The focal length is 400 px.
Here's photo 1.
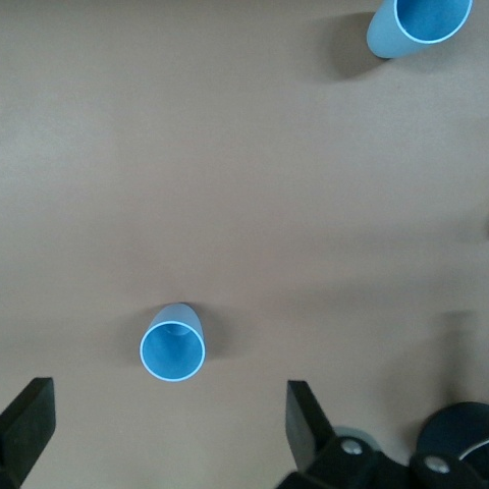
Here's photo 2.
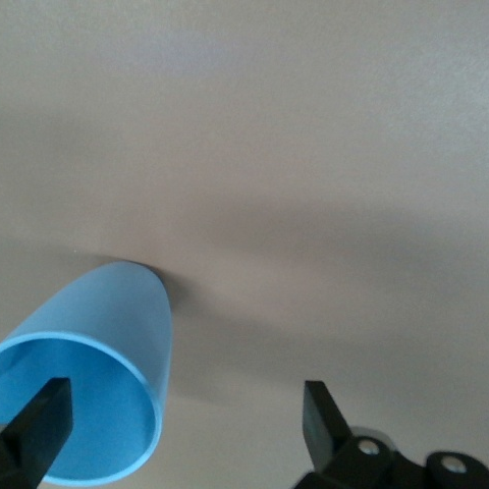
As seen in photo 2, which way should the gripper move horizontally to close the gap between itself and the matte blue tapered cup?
left
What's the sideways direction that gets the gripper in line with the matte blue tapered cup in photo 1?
right
